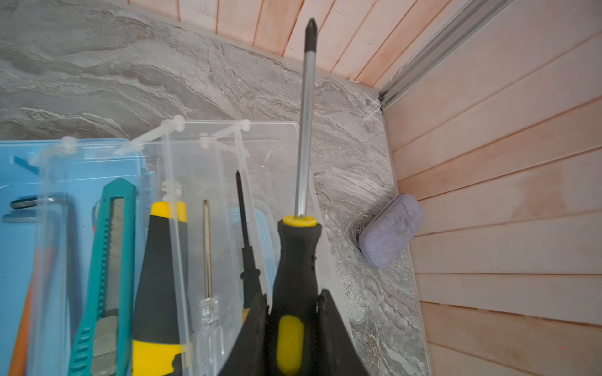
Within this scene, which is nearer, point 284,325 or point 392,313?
point 284,325

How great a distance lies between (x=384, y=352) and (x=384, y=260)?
0.12m

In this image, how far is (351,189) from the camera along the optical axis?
0.39m

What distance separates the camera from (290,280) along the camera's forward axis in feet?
0.27

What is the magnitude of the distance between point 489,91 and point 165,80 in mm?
529

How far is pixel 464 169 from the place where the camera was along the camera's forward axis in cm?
38.0

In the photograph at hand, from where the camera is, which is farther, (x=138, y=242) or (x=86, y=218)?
(x=86, y=218)

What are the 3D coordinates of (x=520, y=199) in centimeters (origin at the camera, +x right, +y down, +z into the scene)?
(34.7, 2.1, 31.1)

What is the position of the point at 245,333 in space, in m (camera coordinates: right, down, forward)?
(-0.013, 0.046, 0.070)

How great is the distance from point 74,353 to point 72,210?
0.15 metres

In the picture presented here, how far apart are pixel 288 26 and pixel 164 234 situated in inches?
15.98

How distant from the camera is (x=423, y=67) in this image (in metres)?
0.45

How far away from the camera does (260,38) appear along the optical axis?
0.42 meters

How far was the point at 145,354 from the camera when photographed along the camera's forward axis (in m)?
0.15

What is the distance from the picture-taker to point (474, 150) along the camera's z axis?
1.209 ft

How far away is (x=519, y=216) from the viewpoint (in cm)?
31.1

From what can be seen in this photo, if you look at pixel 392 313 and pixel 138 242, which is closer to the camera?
pixel 138 242

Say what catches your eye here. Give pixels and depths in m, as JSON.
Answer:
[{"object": "black-yellow screwdriver", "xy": [298, 257], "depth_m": 0.082}]
